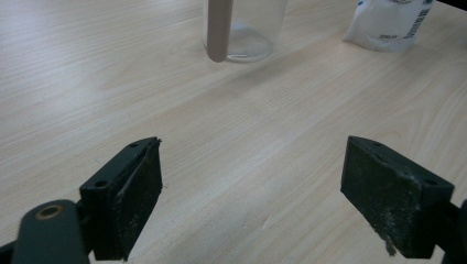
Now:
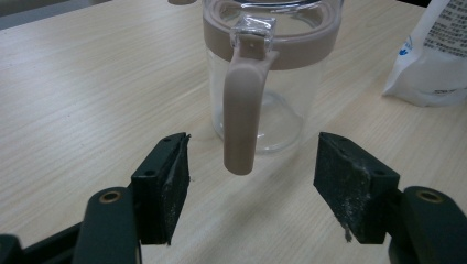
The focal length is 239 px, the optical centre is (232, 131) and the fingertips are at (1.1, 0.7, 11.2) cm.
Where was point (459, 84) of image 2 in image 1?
[398, 30]
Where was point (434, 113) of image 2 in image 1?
[379, 55]
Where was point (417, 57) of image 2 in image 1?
[368, 4]
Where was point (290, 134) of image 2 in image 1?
[261, 54]
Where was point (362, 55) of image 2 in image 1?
[335, 14]
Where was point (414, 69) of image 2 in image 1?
[365, 15]
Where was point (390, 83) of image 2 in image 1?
[349, 29]
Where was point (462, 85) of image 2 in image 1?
[400, 32]
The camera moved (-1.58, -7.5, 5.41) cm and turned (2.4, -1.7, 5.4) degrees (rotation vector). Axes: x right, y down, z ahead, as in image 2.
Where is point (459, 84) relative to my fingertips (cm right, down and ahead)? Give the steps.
Match in image 1: (398, 30)
Lens distortion: small
Without the rotation = (398, 30) rotated by (-2.4, 1.7, -5.4) degrees = (396, 24)
Disparity in x = 396 - 459 = -63 px
Pixels from centre = 396 - 232 = 164 px
Depth = (focal length * move right - pixels from centre * move ahead) / disparity = (239 * (-1.58) - 164 * 5.41) / (-63) = (-377.62 - 887.24) / (-63) = -1264.86 / (-63) = 20.1 cm
Right of the camera ≈ 19.3 cm
Down from the camera ≈ -4.0 cm
Offset = (right, down, depth) - fingertips = (19.3, -4.0, 20.1) - (1.1, 0.7, 11.2) = (18.2, -4.7, 8.9) cm
Is that point where the fingertips would close? no
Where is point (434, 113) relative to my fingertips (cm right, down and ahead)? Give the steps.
Match in image 1: (379, 55)
Lens distortion: small
Without the rotation = (379, 55) rotated by (-2.4, 1.7, -5.4) degrees = (379, 51)
Disparity in y = 51 - 113 = -62 px
Pixels from centre = 51 - 131 = -80 px
Depth = (focal length * move down - pixels from centre * move ahead) / disparity = (239 * (-7.5) - (-80) * 5.41) / (-62) = (-1792.5 - (-432.8)) / (-62) = -1359.7 / (-62) = 21.9 cm
Right of the camera ≈ 18.7 cm
Down from the camera ≈ -1.6 cm
Offset = (right, down, depth) - fingertips = (18.7, -1.6, 21.9) - (1.1, 0.7, 11.2) = (17.6, -2.3, 10.7) cm
Is that point where the fingertips would close? no
